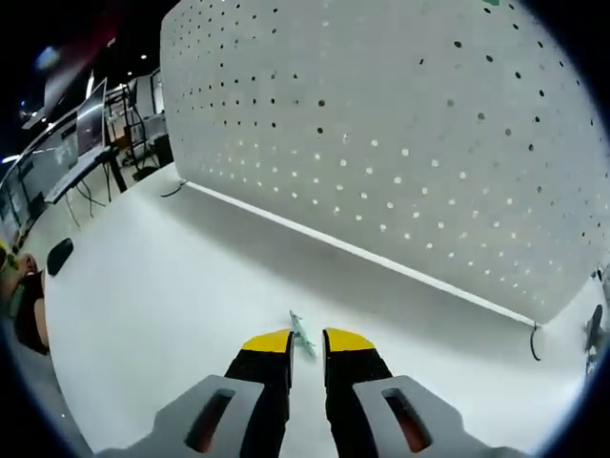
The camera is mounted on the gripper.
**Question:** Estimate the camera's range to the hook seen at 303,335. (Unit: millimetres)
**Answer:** Around 149 mm.

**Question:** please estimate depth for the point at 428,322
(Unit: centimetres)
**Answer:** Around 16.0 cm.

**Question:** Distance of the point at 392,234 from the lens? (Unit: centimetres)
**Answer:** Around 18.8 cm.

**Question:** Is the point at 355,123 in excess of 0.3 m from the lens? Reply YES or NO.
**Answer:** NO.

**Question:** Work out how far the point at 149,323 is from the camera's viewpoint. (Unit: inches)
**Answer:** Around 5.6 in.

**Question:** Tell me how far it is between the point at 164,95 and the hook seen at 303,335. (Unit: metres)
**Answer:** Around 0.422 m.

